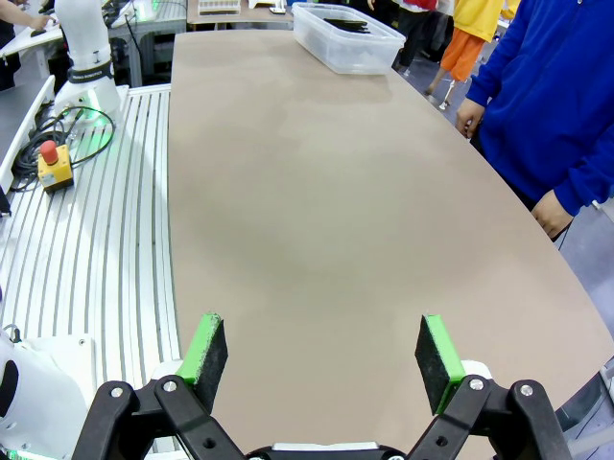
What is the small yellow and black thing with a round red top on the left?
It is an emergency stop button box.
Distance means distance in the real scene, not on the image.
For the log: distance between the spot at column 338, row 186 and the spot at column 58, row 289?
49.8 cm
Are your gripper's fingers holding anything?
No, nothing.
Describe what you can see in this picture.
Your open gripper with green-tipped fingers is above a mostly bare brown tabletop, with a clear plastic bin at the far end, a ridged metal surface holding a white robot arm, cables and a yellow box with a red button on the left, and people standing on the right and in the background.
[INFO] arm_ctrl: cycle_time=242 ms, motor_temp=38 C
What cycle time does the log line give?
The log line gives a cycle time of 242 ms.
